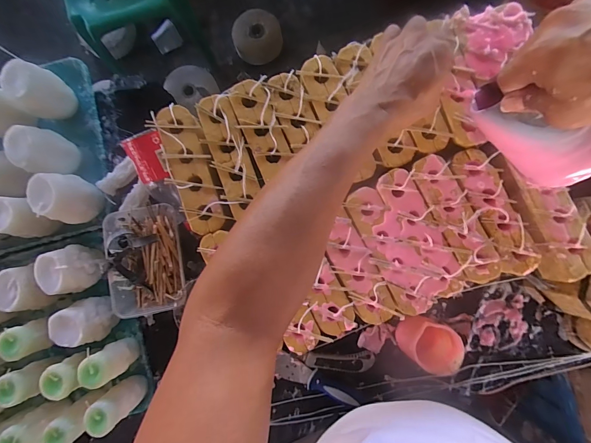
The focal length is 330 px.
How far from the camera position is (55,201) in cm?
55.3

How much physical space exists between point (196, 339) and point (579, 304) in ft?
1.81

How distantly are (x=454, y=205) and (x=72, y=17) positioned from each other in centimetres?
122.5

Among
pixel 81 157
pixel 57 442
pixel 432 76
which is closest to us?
pixel 432 76

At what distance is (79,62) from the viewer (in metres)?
0.65

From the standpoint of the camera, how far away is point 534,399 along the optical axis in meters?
1.02

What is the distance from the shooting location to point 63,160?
608mm

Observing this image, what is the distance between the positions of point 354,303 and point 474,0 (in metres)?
1.61

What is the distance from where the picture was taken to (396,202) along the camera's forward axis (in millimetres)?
405

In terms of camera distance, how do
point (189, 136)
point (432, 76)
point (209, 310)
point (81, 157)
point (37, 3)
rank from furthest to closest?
point (37, 3) → point (81, 157) → point (189, 136) → point (432, 76) → point (209, 310)

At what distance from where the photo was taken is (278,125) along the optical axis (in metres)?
0.41

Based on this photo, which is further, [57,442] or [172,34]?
[172,34]

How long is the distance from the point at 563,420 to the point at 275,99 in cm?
112.1

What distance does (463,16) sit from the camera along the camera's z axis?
409 mm

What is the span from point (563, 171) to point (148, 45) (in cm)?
156.2

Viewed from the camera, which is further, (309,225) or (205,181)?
(205,181)

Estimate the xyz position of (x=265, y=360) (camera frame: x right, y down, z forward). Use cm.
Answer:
(-2.2, 10.2, 24.5)

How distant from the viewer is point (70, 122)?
0.65 m

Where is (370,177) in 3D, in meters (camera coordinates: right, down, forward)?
(0.093, -0.055, 0.412)

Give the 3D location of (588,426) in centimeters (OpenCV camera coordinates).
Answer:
(65.3, 45.7, 75.7)

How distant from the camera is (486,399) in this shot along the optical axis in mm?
1030

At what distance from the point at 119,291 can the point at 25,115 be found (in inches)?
15.52
